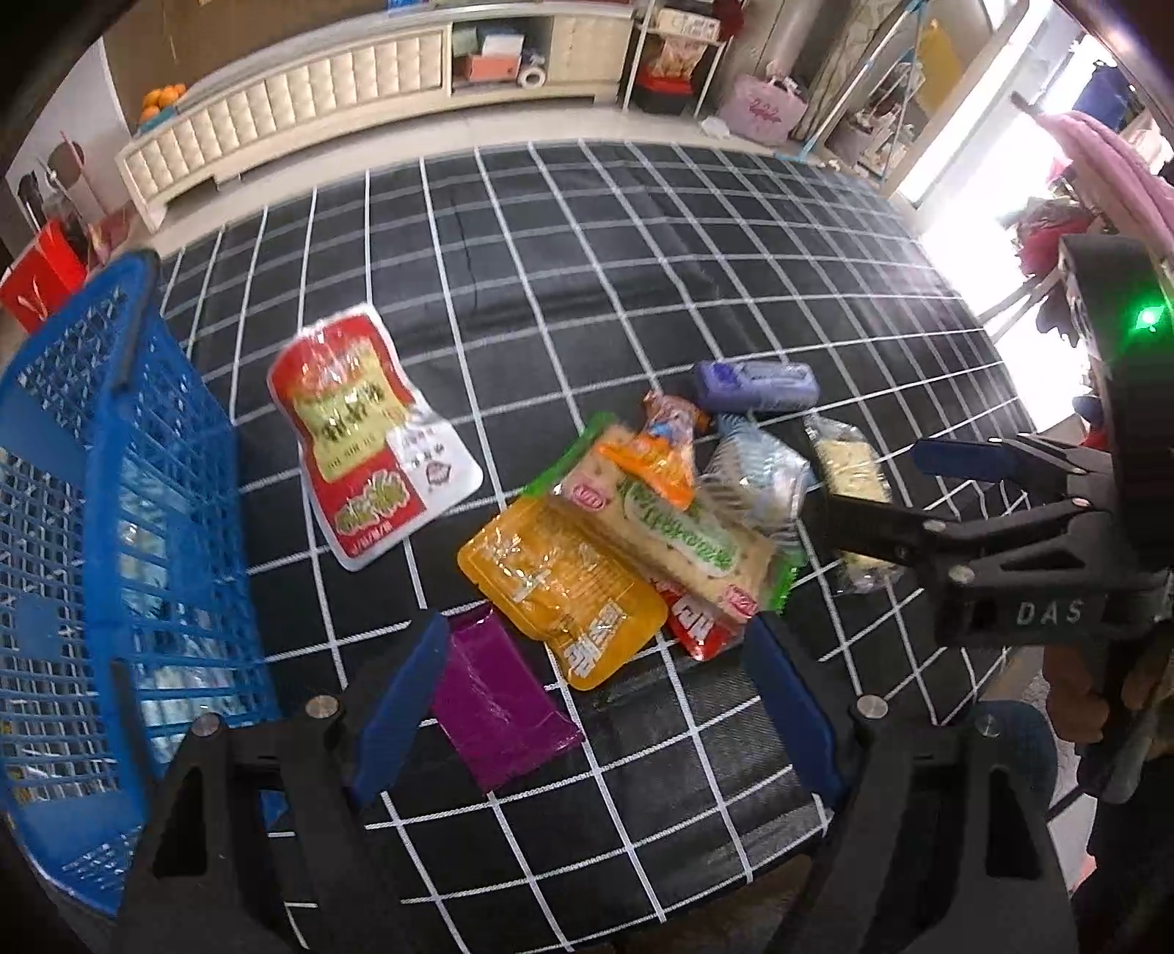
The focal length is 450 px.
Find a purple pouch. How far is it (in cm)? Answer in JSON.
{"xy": [491, 707], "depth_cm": 17.7}
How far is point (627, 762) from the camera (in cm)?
18.1
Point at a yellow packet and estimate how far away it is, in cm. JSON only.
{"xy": [560, 588], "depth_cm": 19.7}
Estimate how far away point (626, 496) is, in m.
0.198
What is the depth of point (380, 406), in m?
0.207
